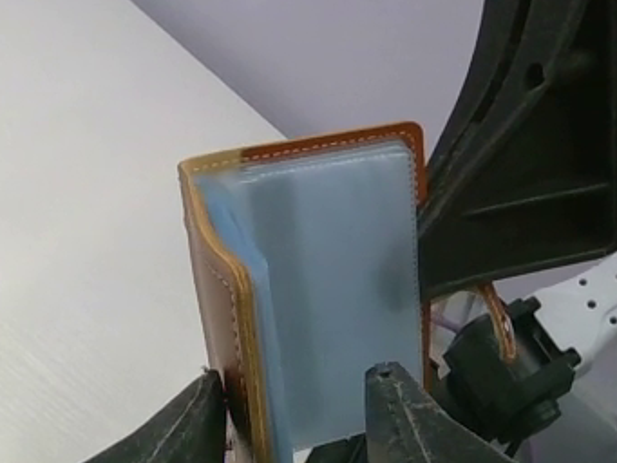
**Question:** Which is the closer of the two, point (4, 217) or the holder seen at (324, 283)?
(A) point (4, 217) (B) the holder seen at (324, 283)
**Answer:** (B) the holder seen at (324, 283)

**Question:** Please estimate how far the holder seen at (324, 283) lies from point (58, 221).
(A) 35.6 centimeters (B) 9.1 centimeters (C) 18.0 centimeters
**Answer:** (A) 35.6 centimeters

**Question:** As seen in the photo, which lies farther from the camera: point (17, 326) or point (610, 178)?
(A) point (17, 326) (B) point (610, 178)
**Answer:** (A) point (17, 326)

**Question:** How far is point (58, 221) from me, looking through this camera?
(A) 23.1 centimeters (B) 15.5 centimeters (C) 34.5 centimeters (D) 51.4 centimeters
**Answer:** (D) 51.4 centimeters

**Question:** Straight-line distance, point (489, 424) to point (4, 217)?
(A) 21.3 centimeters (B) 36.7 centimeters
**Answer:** (B) 36.7 centimeters

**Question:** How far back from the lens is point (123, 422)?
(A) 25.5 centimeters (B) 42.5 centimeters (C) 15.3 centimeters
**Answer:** (B) 42.5 centimeters

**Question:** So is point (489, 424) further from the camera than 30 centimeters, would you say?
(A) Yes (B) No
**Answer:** (A) Yes

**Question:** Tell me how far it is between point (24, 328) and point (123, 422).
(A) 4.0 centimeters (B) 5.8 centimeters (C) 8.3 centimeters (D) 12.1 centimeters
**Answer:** (C) 8.3 centimeters

